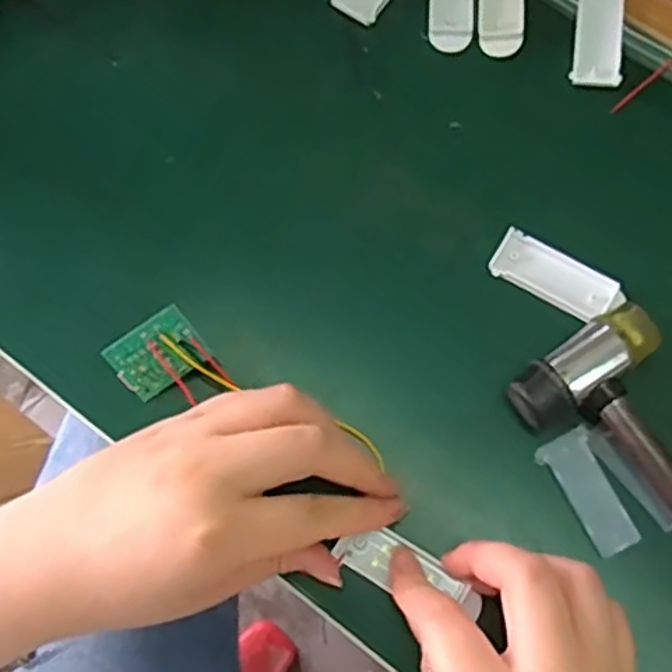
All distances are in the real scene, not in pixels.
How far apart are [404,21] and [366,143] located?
63mm

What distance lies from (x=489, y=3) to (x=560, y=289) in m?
0.138

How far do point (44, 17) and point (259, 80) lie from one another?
106mm

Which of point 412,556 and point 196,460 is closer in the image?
point 196,460

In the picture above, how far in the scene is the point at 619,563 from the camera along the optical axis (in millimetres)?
298

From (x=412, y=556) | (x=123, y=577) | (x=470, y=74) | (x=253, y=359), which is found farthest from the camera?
(x=470, y=74)

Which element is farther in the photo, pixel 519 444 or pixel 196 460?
pixel 519 444

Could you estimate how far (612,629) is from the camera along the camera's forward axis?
0.262m

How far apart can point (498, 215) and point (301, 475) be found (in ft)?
0.468

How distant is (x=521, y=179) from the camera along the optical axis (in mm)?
346

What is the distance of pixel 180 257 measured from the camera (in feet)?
1.140

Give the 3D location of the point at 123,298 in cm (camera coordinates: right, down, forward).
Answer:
(-8.7, -1.5, 33.9)

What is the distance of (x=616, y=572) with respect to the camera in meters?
0.298

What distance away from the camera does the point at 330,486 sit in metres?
0.289

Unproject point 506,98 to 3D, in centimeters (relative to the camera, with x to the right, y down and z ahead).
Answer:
(7.6, -10.5, 35.7)

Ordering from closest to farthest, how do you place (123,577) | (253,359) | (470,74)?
(123,577) → (253,359) → (470,74)

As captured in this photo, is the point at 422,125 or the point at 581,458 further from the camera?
the point at 422,125

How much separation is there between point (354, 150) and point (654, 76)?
137 mm

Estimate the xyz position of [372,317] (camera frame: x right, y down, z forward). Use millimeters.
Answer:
(15, -7, 334)

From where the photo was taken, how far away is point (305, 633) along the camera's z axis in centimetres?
100.9

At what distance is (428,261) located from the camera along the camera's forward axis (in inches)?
13.33

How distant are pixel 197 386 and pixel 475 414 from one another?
112mm

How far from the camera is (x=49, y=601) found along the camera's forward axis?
0.270 m
